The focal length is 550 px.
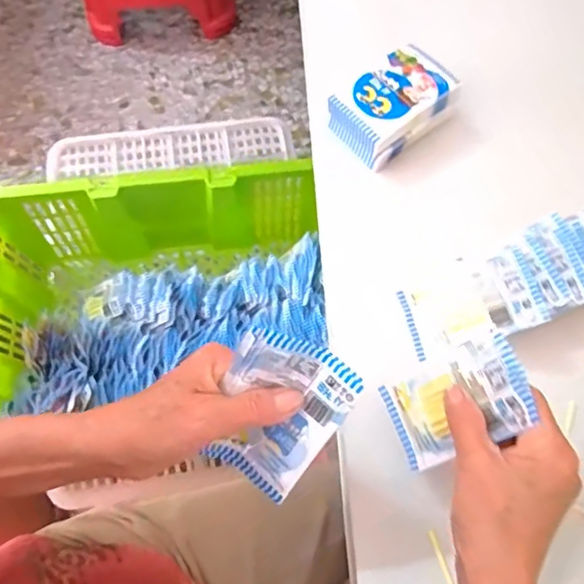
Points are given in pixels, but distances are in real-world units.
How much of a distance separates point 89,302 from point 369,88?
52.3cm

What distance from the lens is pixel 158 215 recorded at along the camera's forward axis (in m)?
0.780

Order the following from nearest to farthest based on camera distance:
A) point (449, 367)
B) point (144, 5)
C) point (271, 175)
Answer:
point (449, 367) → point (271, 175) → point (144, 5)

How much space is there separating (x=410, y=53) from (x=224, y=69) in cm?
100.0

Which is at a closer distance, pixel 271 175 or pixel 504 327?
pixel 504 327

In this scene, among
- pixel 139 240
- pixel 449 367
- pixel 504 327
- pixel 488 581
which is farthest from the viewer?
pixel 139 240

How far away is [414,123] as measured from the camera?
49.4 cm

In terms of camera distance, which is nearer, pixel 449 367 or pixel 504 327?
pixel 449 367

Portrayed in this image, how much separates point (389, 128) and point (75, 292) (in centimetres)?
56.7

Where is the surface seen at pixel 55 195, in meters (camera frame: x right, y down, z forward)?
(-0.307, -0.126, 0.714)

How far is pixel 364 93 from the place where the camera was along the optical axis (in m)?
0.492

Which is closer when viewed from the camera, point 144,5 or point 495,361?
point 495,361

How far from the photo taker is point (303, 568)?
513 mm

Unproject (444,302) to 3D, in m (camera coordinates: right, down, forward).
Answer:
(0.126, 0.009, 0.454)

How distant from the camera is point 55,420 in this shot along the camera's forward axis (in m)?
0.324

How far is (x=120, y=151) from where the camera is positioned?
93.7cm

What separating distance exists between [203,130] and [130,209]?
0.904 feet

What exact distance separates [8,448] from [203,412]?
0.381 feet

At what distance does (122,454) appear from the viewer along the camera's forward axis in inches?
12.33

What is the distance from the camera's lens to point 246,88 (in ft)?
4.549

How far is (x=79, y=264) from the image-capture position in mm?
857

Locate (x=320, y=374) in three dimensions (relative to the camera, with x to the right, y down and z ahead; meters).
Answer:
(0.017, 0.048, 0.320)

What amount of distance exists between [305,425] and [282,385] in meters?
0.028
